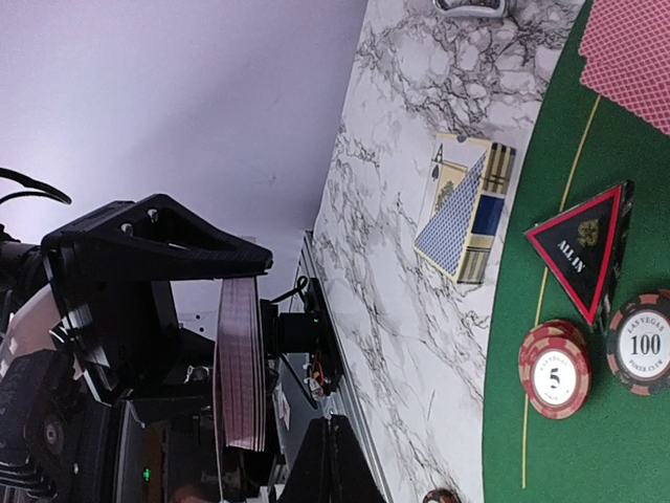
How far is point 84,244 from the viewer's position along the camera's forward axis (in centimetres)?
12.4

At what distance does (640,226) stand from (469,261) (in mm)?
110

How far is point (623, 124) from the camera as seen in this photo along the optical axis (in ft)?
0.39

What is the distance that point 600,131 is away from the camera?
131 mm

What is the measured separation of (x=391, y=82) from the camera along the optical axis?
366 mm

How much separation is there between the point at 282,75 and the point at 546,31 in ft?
1.43

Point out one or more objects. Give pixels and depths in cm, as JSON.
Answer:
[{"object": "blue-backed card", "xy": [466, 210], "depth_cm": 20.9}, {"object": "triangular all-in marker", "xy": [583, 249], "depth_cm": 13.4}]

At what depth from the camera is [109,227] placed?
132mm

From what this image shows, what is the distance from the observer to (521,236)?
18.5 cm

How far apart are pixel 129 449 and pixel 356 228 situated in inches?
193.01

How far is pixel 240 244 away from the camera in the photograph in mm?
155

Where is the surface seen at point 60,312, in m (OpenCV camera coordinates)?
(-0.128, 0.030, 0.139)

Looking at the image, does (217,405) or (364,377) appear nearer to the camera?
(217,405)

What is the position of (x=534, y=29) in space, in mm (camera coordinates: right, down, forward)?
(127, -134, 168)

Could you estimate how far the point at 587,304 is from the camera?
0.13 meters

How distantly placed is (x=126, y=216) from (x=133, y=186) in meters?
0.50

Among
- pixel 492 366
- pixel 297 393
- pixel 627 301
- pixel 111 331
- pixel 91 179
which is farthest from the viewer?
pixel 297 393

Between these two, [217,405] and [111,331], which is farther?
[111,331]
